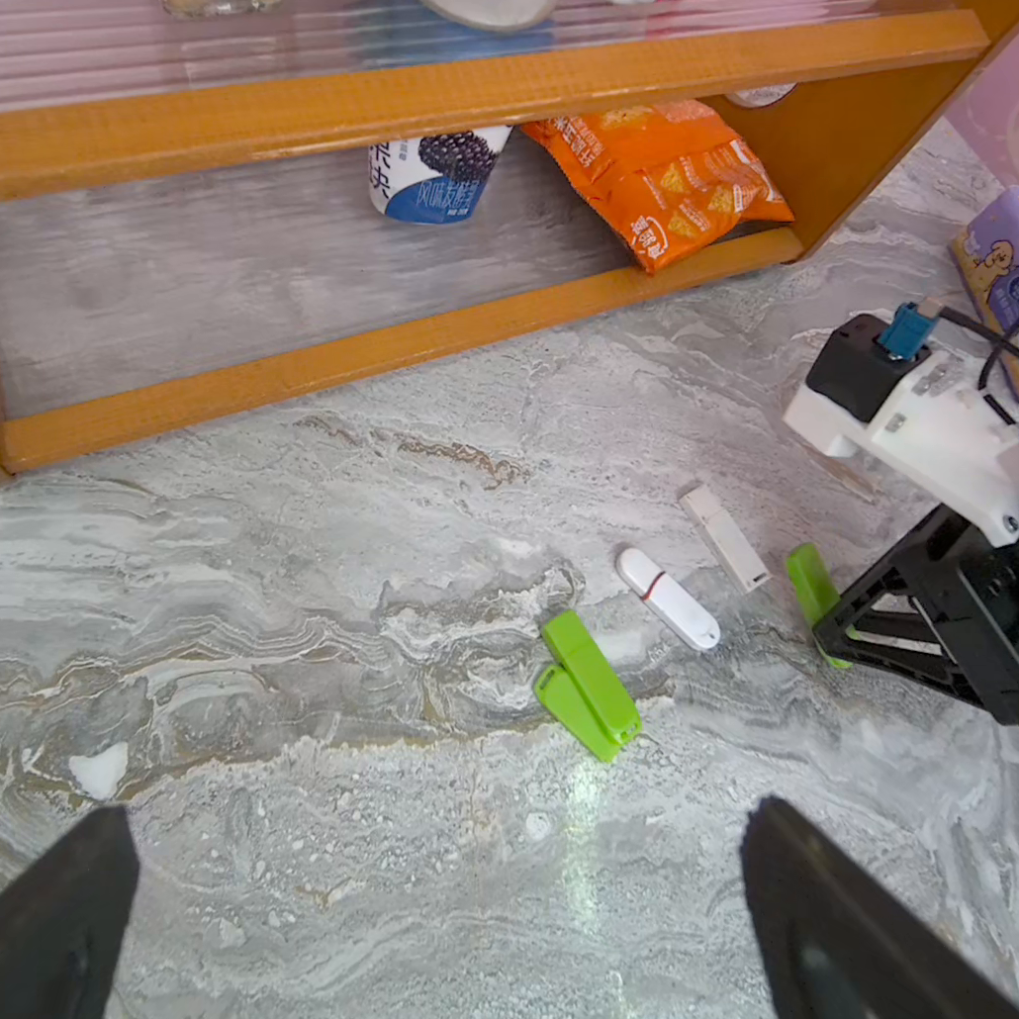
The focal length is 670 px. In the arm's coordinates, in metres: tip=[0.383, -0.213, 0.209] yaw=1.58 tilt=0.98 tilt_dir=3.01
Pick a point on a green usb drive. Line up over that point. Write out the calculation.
Green usb drive: at (591, 685)
Where the gripper would land: (337, 836)
Gap right in the image ≈ 0.109 m
Gap up in the image ≈ 0.057 m
Image right, in the arm's axes = (cos(yaw), sin(yaw)) = (cos(1.58), sin(1.58)) = (-0.009, 1.000)
Image up, in the arm's axes = (-sin(yaw), cos(yaw)) = (-1.000, -0.009)
Move = gap right × image right + gap up × image up = 0.109 × (-0.009, 1.000) + 0.057 × (-1.000, -0.009) = (-0.058, 0.108) m
Goal = tip + move = (0.383, -0.213) + (-0.058, 0.108) = (0.325, -0.105) m
Length of the move = √((-0.058)² + 0.108²) = 0.123 m
Already lined up (within 0.02 m)? 0.123 ≥ 0.02, so no
